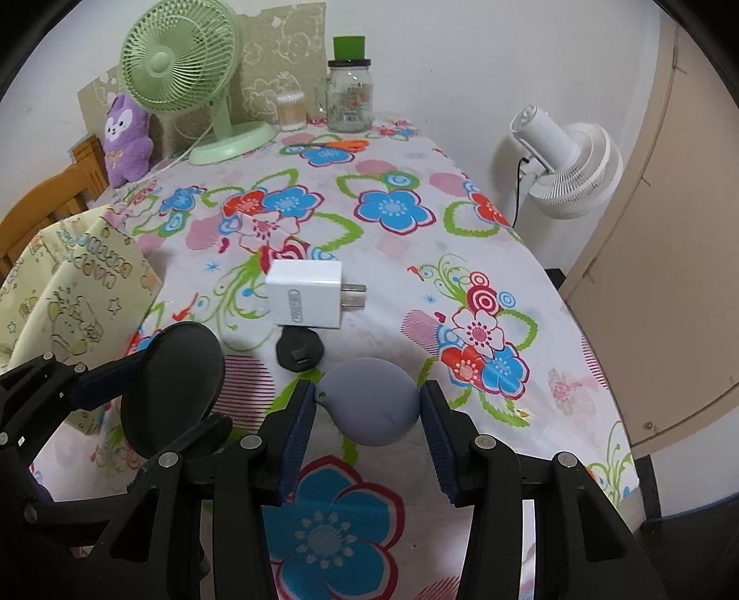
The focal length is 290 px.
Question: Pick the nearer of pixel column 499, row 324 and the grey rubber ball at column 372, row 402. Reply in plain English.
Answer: Of pixel column 499, row 324 and the grey rubber ball at column 372, row 402, the camera is closer to the grey rubber ball at column 372, row 402.

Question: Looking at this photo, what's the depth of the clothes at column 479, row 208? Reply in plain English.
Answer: I'd need a view that shows the clothes, and this one doesn't.

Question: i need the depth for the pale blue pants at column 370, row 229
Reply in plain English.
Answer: This photo doesn't show any pale blue pants.

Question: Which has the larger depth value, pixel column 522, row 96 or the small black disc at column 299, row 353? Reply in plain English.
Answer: Between pixel column 522, row 96 and the small black disc at column 299, row 353, the more distant from the lens is pixel column 522, row 96.

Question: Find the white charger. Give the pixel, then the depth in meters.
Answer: column 307, row 300, 0.17 m

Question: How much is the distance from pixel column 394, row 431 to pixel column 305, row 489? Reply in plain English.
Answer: The estimated distance from pixel column 305, row 489 to pixel column 394, row 431 is 0.07 m.

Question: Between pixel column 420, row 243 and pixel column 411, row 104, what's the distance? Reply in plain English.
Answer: A string stretched from pixel column 420, row 243 to pixel column 411, row 104 would measure 0.49 m.

